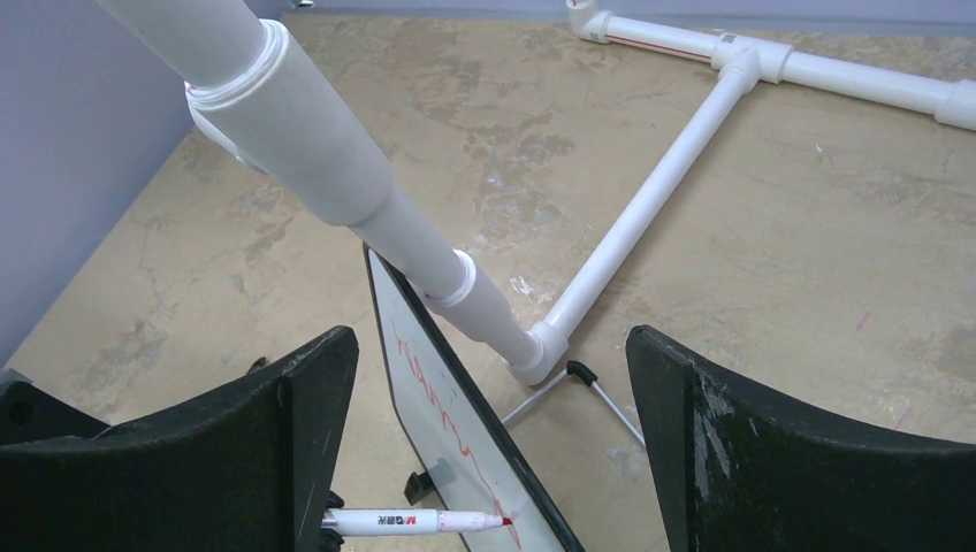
Q1. How far does the marker @ (350,522) sit from the gripper fingertips?
A1. 3.9 inches from the fingertips.

